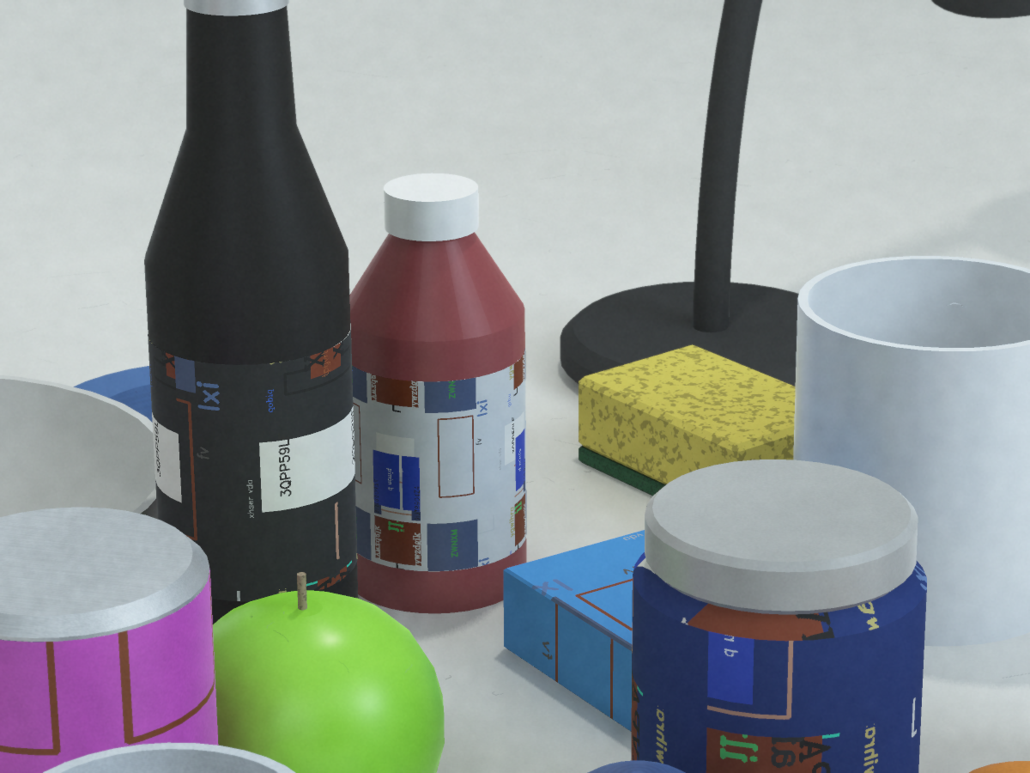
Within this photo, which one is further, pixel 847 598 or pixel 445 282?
pixel 445 282

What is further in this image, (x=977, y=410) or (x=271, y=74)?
(x=977, y=410)

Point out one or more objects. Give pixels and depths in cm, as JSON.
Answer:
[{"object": "mug", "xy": [930, 419], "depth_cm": 95.1}]

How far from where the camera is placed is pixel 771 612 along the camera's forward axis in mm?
802

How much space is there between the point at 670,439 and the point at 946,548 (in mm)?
139

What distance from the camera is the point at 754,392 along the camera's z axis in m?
1.094

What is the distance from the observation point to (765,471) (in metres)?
0.854

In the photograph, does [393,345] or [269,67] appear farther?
[393,345]

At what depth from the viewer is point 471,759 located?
2.984 ft

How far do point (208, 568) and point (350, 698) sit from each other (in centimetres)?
6.4

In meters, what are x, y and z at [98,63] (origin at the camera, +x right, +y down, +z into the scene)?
(-0.220, -0.171, 1.638)

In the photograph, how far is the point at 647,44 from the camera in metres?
1.666

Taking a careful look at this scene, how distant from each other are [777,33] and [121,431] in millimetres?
749

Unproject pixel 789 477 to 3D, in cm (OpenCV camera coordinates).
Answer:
(7.5, 2.5, 84.9)

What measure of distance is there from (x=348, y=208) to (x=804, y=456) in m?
0.458

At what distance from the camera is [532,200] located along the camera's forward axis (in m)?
1.411

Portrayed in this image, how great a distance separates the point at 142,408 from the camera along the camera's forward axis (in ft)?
3.713

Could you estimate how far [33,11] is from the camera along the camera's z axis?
174.2 cm
